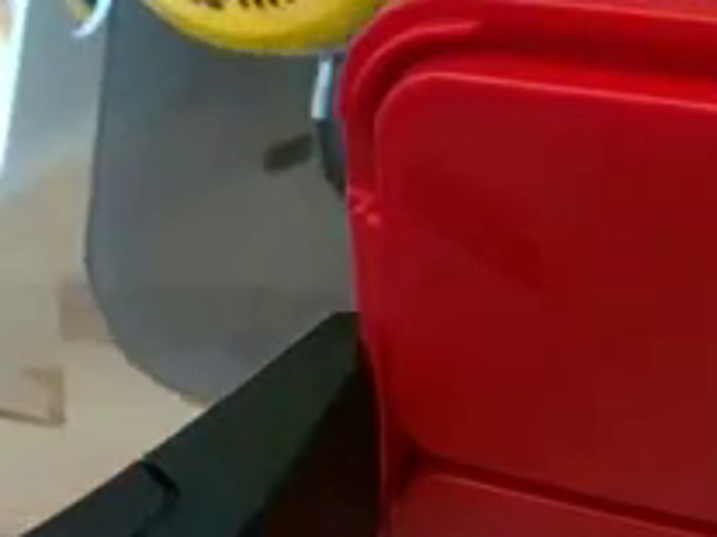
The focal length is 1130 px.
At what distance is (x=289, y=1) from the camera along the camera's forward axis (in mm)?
140

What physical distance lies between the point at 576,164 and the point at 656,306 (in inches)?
0.47

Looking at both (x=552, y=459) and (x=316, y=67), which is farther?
(x=316, y=67)

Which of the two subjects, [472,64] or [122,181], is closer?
[472,64]

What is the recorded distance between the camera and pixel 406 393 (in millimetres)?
91

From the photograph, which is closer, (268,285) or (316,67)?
(316,67)

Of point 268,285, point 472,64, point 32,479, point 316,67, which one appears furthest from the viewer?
point 32,479

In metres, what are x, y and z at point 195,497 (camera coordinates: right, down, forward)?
(-0.010, 0.014, 0.074)

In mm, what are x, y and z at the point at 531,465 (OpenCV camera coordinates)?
(14, 16, 90)

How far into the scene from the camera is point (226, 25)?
14.4 centimetres

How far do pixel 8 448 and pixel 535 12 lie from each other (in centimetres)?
27.5

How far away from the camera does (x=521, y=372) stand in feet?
0.281

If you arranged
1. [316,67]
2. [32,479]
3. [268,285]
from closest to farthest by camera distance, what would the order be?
[316,67], [268,285], [32,479]

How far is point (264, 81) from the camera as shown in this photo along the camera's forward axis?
10.51 inches

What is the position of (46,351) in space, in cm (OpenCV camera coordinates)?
(-7.8, 2.1, 30.9)

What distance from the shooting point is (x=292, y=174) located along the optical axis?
27.1 centimetres

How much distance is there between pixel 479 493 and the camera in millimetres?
93

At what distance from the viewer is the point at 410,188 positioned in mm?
82

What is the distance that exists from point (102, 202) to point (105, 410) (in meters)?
0.055

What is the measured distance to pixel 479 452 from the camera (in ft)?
0.299

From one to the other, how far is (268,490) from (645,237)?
0.030 metres

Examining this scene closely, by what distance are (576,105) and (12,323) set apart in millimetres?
258
